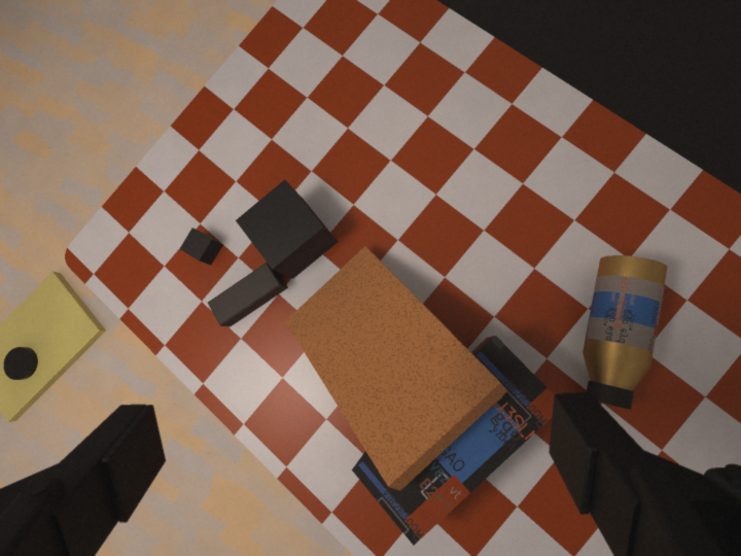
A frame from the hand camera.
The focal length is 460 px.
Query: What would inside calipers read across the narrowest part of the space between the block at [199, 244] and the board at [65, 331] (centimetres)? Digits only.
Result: 11
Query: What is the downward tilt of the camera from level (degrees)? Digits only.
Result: 78
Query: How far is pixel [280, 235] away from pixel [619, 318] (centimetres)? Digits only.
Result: 25
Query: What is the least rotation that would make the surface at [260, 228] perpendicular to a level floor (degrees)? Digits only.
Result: 90
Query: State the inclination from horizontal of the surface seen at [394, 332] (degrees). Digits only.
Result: 29
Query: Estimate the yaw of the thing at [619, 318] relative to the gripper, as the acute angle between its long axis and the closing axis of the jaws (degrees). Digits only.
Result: 75
